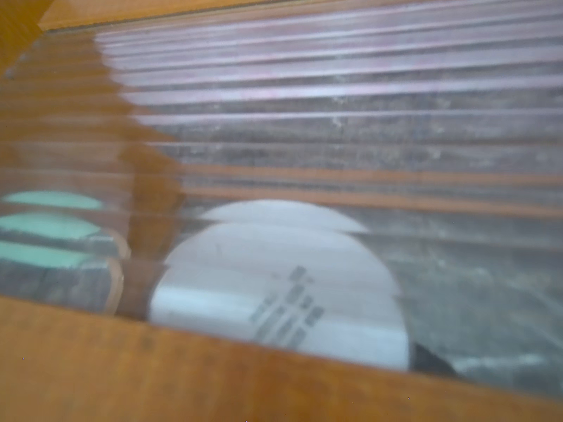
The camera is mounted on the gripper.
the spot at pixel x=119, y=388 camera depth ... 0.066 metres
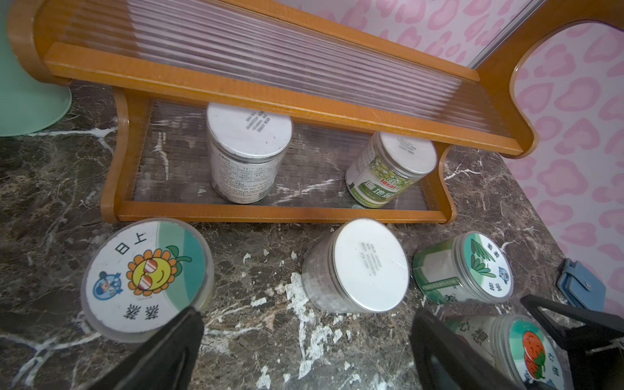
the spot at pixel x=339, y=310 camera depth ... 0.236 metres
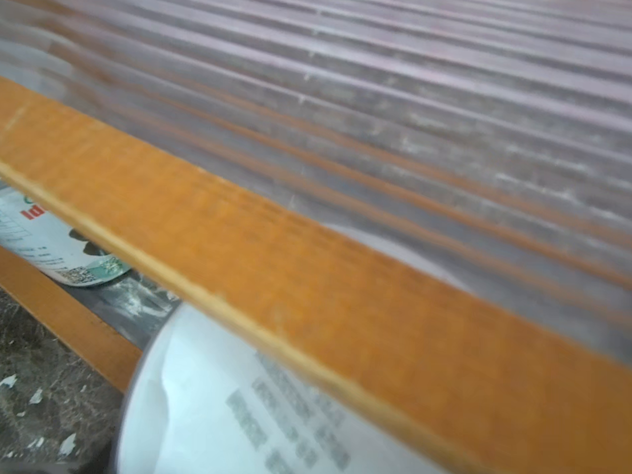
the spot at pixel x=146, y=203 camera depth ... 0.061 metres
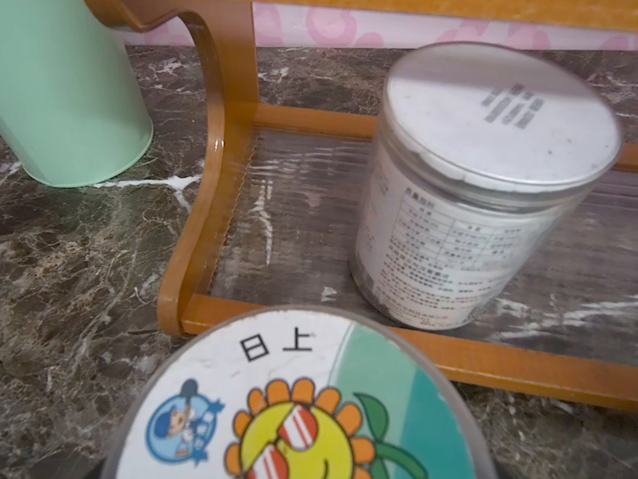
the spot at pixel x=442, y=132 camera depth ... 0.127 metres
